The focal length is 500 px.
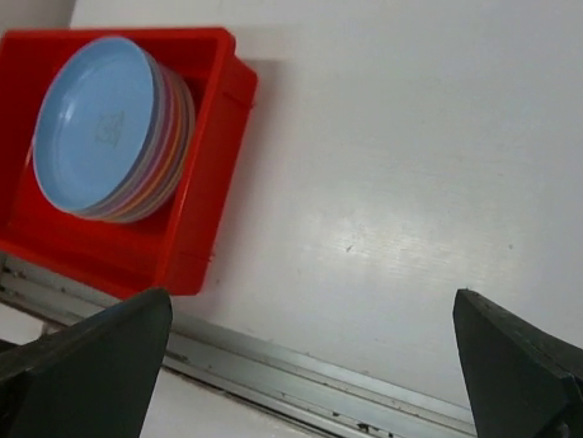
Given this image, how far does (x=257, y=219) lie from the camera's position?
53.5 cm

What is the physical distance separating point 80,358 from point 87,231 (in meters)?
0.62

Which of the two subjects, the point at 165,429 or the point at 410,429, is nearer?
the point at 410,429

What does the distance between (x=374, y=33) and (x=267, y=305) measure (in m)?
0.29

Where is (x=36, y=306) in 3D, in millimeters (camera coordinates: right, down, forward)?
(-365, 127, 736)

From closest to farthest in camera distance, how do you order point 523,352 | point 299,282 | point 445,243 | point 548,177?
1. point 523,352
2. point 548,177
3. point 445,243
4. point 299,282

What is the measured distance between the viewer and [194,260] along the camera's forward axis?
1.744ft

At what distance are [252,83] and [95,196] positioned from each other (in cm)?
21.1

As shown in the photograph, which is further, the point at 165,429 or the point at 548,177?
the point at 165,429

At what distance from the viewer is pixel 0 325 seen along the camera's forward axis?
735 mm

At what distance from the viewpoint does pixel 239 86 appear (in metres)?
0.54

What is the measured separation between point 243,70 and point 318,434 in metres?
0.37

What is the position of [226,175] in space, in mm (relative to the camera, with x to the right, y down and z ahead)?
(-69, -46, 552)

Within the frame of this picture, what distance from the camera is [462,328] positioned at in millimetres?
136

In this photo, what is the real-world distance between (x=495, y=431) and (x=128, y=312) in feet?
0.30

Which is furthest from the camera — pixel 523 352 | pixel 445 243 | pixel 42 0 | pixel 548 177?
pixel 42 0

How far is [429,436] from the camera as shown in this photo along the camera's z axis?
40.2 centimetres

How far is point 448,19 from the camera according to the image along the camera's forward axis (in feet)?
1.52

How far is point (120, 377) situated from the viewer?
0.12 meters

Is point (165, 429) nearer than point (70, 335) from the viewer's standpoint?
No

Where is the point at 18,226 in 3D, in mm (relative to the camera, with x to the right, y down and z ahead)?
(-401, 12, 760)

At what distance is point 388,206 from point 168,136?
0.24 meters

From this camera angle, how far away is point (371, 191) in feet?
1.54
